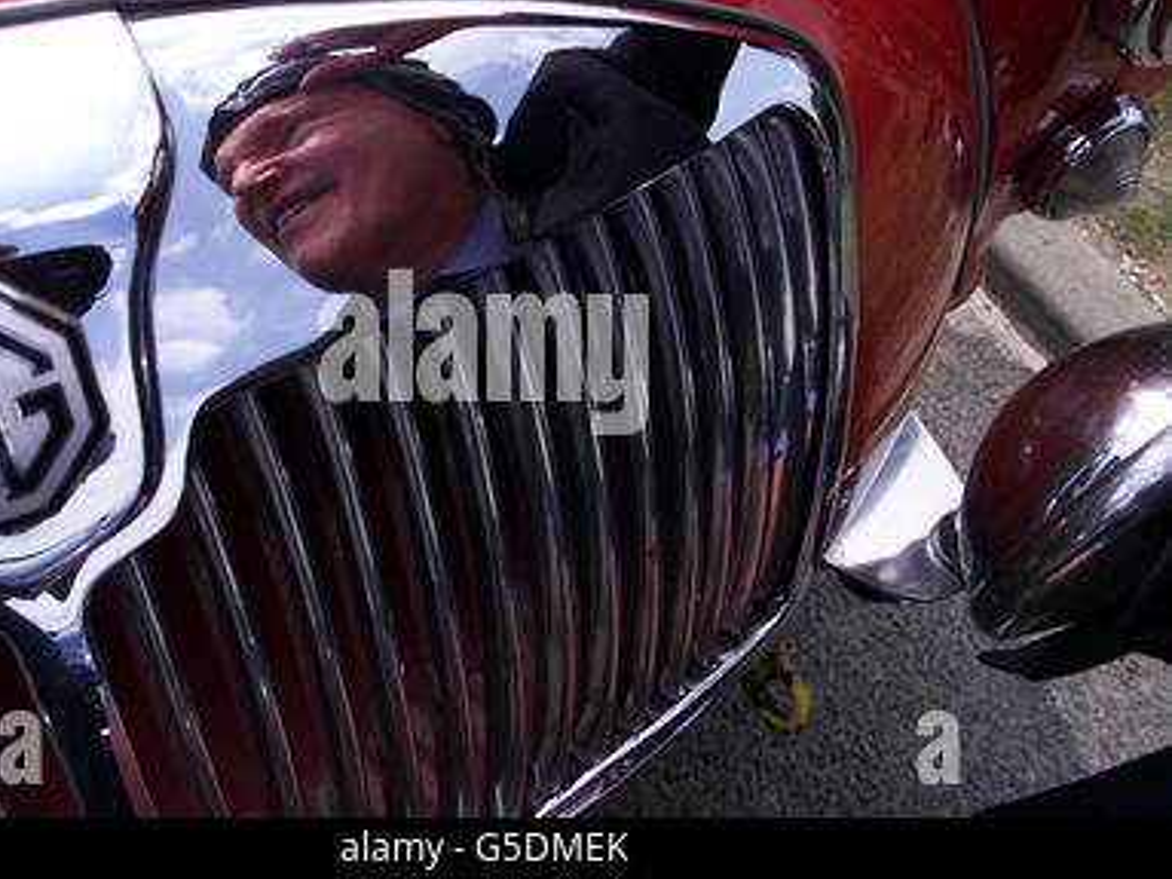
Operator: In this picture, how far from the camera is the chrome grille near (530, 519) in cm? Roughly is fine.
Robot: 62
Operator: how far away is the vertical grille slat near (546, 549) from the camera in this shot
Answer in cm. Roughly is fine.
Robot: 62
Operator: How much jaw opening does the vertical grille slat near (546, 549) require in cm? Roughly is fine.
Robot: 1
